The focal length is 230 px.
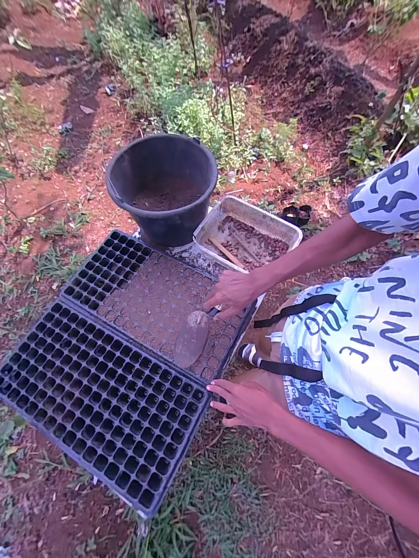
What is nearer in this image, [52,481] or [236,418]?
[236,418]

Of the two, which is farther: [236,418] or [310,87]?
[310,87]

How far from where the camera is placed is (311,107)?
2.075m

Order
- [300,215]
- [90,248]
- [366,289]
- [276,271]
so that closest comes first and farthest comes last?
[366,289] → [276,271] → [300,215] → [90,248]

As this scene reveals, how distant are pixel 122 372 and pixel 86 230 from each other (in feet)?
4.825

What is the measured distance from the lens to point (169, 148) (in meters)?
0.707

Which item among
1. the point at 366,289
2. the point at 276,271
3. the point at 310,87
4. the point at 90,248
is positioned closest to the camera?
the point at 366,289

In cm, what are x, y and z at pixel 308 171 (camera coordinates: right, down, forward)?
(80.9, -87.6, 188.2)

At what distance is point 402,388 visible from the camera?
22.2 centimetres

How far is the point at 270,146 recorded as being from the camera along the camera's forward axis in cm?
180.7

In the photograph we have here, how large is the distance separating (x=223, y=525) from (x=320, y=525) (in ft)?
1.488

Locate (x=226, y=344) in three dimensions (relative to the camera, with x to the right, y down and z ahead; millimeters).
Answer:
(46, 175, 616)

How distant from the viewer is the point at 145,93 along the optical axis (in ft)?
6.745

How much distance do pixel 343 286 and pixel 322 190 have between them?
1.668 meters

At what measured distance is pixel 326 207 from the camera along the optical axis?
172.0cm

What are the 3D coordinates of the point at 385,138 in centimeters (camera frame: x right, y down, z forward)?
(132.2, -105.7, 172.9)

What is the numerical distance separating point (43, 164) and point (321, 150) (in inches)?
93.71

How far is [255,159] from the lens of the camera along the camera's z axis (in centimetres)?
176.3

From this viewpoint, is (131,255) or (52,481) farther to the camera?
(52,481)

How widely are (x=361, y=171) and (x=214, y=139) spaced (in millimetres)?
1173

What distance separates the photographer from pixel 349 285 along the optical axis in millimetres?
412

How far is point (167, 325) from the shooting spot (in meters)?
0.641

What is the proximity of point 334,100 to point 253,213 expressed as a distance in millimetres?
2031
